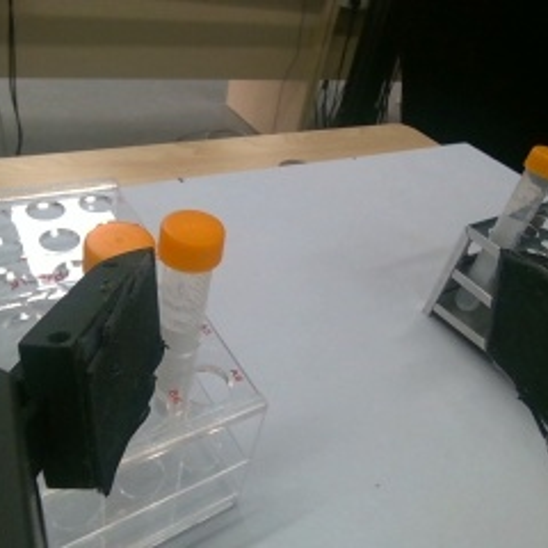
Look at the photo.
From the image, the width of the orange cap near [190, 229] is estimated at 2 cm.
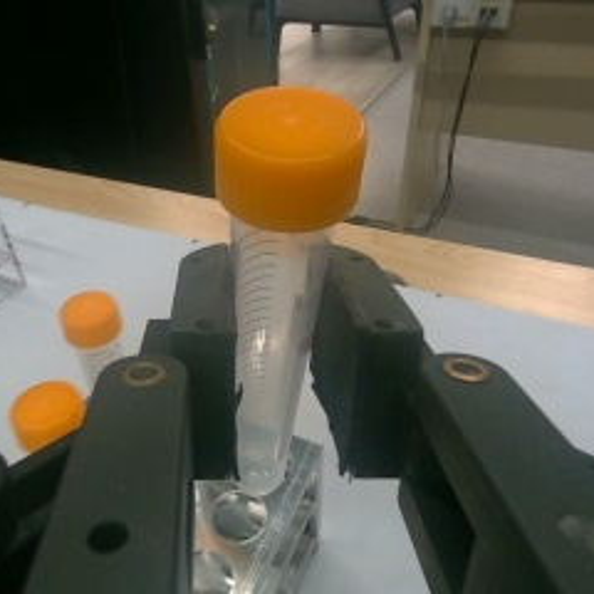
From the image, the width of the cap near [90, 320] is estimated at 2 cm.
